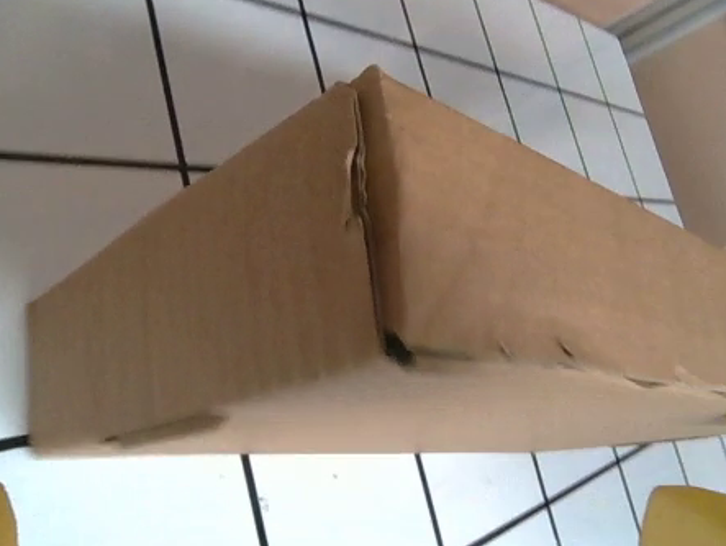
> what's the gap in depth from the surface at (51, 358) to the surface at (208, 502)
~4.5 centimeters
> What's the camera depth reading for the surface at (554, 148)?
~54.0 centimeters
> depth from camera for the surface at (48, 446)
~19.4 centimeters
